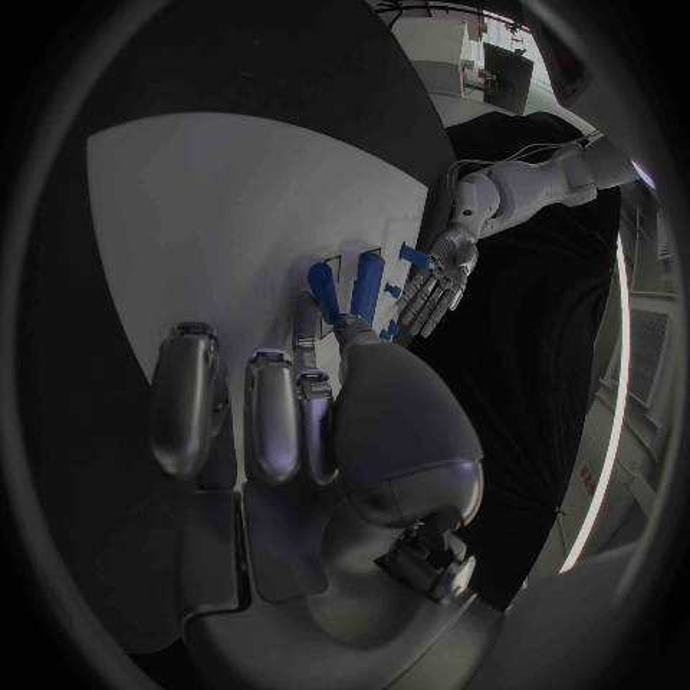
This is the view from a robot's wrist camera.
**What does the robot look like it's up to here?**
It seems to be reaching for or handling one of the blue pieces.

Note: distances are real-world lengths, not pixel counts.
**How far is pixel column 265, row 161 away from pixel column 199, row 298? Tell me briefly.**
About 7.1 centimeters, straight-line.

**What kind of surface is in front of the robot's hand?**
A plain, pale tabletop

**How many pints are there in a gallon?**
Eight pints

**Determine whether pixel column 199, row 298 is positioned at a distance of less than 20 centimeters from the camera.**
yes

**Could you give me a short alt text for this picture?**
A dim fisheye view past a robot hand's metallic fingers, with blue objects and a second robot hand beyond.

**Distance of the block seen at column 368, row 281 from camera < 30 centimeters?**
yes

